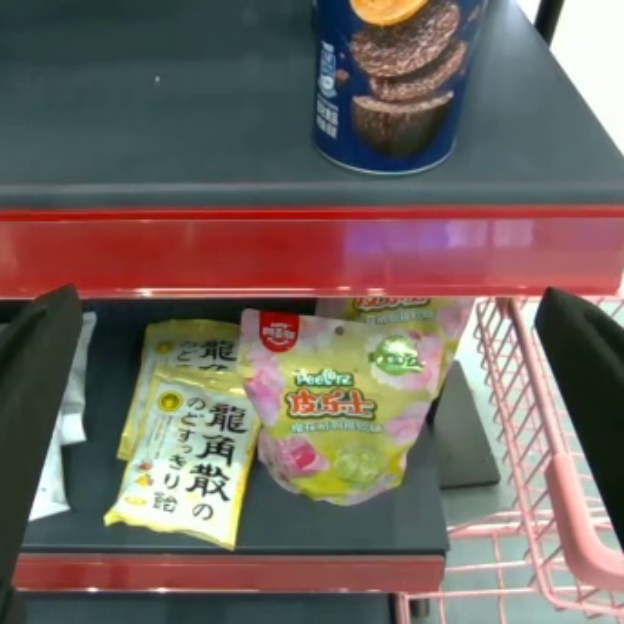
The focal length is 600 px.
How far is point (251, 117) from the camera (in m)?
0.30
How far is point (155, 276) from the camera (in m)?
0.27
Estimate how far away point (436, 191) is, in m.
0.25
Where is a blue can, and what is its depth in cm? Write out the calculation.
Pixel: (390, 82)
Opposite edges: (317, 83), (464, 88)
Size in the image = sqrt((464 - 317)^2 + (88 - 83)^2) = 147 px
Real size: about 5.8 cm
Depth = focal length * real size / size in the image = 600 * 5.8 / 147 = 23.7 cm
